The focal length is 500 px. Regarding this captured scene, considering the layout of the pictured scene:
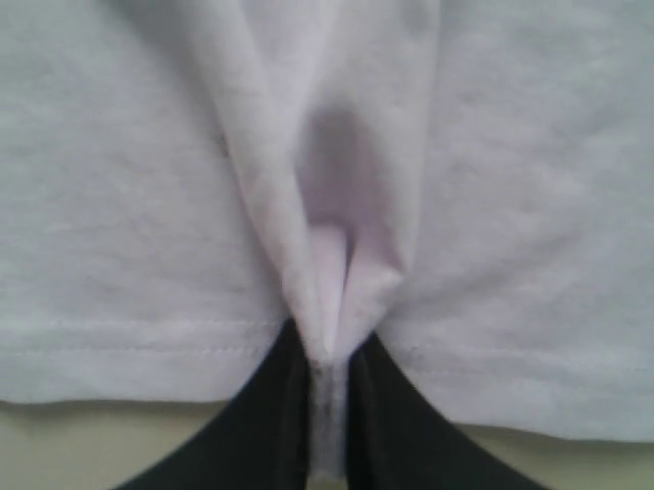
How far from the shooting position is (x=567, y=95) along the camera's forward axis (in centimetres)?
11.7

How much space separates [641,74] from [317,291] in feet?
0.292

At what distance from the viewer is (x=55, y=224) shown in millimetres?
117

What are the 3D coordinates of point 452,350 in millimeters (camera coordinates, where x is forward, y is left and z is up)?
(125, -31, -32)

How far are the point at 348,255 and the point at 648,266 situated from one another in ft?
0.241

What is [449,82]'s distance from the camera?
11.4cm

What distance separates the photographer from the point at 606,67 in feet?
0.381

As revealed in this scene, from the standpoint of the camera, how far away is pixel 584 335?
0.124 meters

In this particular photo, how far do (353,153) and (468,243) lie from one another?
3.5 centimetres

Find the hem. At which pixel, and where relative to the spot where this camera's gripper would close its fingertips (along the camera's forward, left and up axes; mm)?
(327, 306), offset (-7, 1, 13)

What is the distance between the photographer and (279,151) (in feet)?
0.367

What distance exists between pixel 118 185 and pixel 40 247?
0.076ft

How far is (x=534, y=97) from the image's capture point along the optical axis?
4.61 inches

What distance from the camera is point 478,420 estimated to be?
123 millimetres

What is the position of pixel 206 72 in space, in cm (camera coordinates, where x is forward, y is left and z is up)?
(11.0, 2.6, 3.3)
